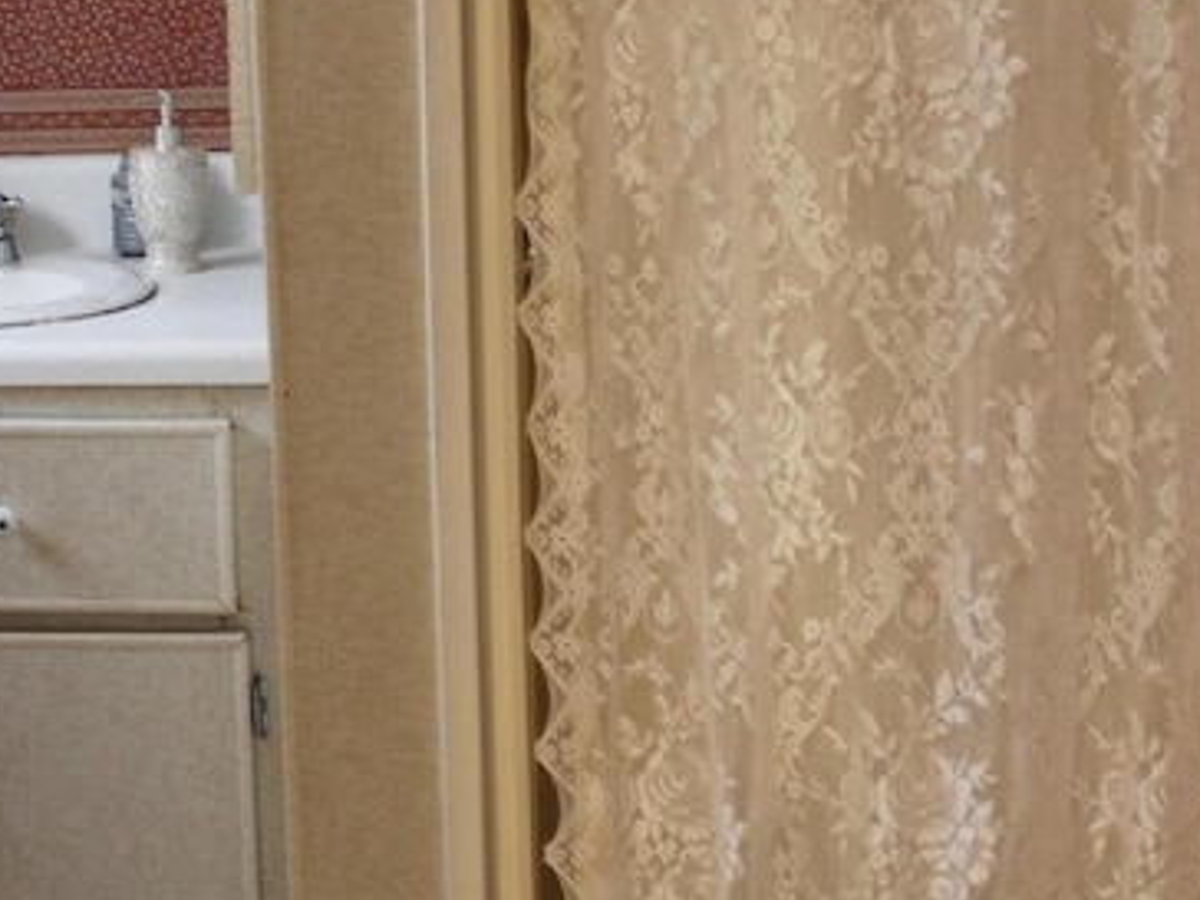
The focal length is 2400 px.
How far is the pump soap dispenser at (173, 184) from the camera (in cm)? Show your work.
Endpoints: (160, 91), (179, 275)
Physical size ~ 21.8 cm
Size in the image = sqrt((179 - 160)**2 + (275 - 91)**2) = 185 px
Depth = focal length * physical size / size in the image = 2400 * 21.8 / 185 = 282.8 cm
